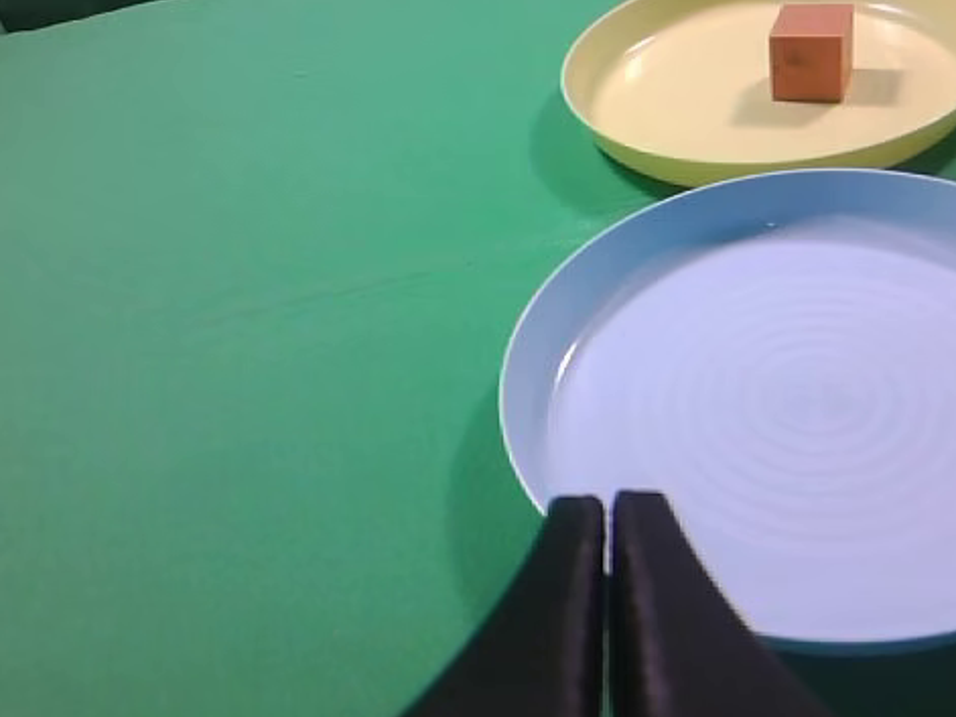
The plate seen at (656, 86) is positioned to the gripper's right.
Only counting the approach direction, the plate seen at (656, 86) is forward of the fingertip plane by 39.7 cm.
